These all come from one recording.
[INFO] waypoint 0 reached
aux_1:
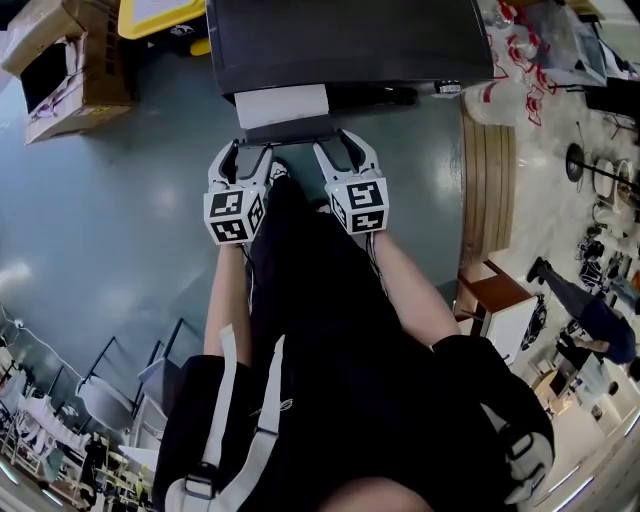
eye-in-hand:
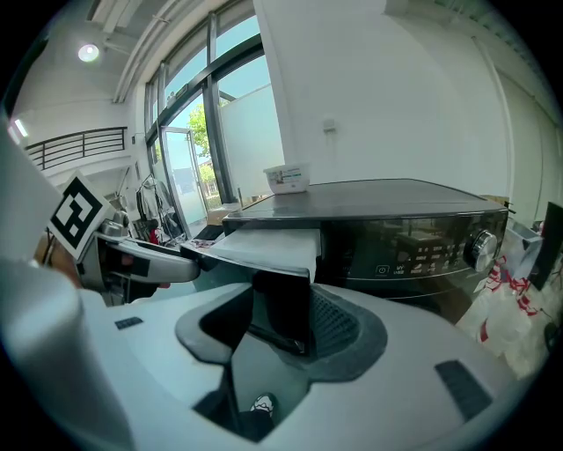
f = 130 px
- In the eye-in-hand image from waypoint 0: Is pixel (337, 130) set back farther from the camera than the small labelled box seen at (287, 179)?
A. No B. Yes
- B
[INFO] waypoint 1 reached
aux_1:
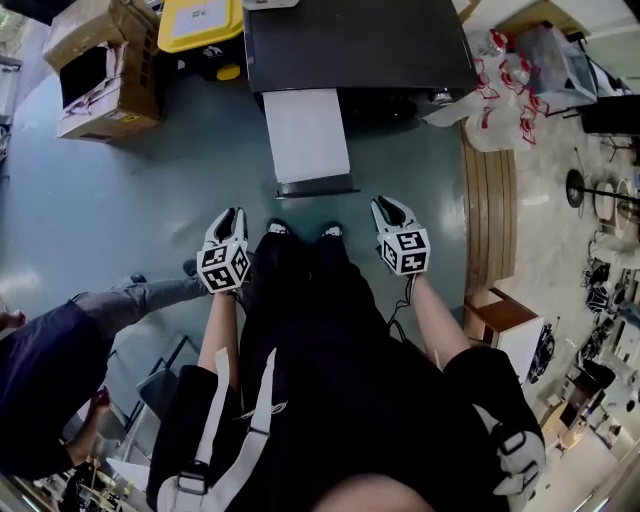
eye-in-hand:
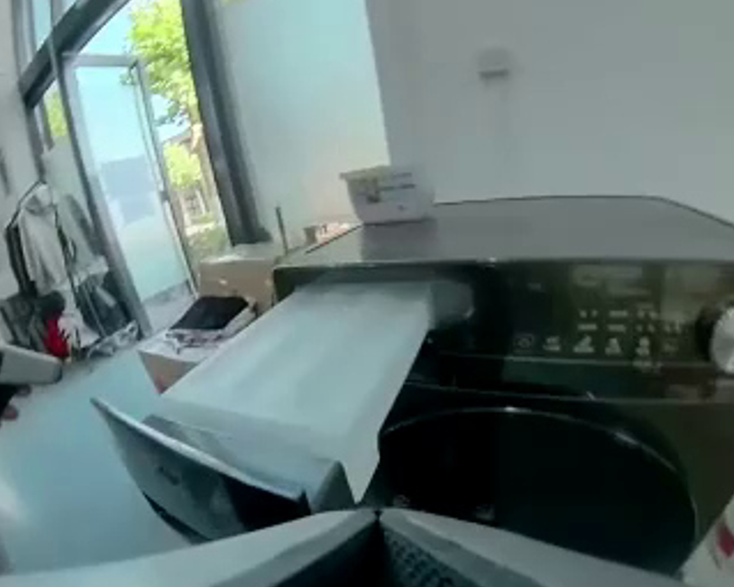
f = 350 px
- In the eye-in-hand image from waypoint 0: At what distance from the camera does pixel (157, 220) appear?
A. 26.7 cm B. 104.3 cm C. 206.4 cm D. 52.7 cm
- C
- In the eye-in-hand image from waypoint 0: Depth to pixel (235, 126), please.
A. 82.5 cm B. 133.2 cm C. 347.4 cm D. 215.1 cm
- B
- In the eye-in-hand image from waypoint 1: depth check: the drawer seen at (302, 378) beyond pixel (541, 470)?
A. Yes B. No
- B
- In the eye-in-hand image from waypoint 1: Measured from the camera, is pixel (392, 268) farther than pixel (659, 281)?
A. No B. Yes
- B
